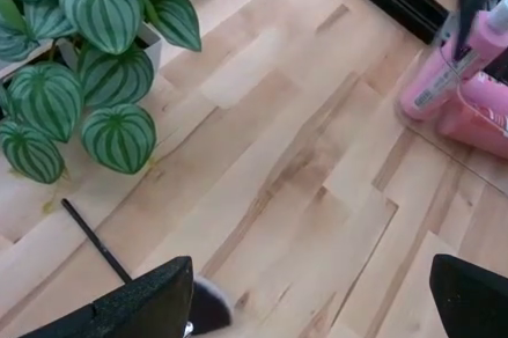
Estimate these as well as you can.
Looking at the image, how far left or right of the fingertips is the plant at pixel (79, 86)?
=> Maybe 16.4 cm left.
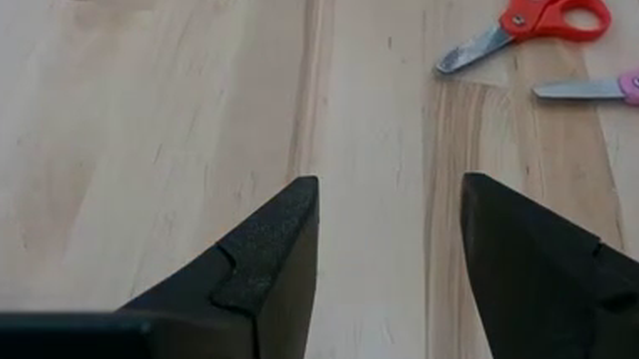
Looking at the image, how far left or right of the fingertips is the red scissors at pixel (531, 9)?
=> Maybe 8.8 cm right.
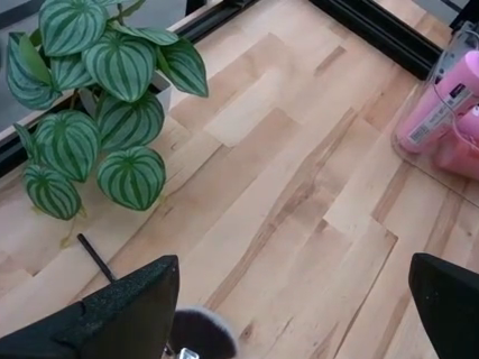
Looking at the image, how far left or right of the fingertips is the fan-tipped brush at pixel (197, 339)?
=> Maybe 6.7 cm left.
